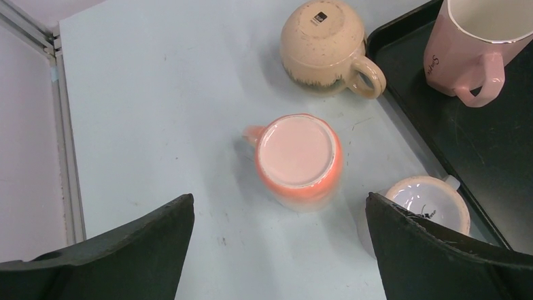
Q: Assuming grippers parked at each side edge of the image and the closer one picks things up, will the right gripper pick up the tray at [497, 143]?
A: Yes.
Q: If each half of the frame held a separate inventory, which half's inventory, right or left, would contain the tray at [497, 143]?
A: Right.
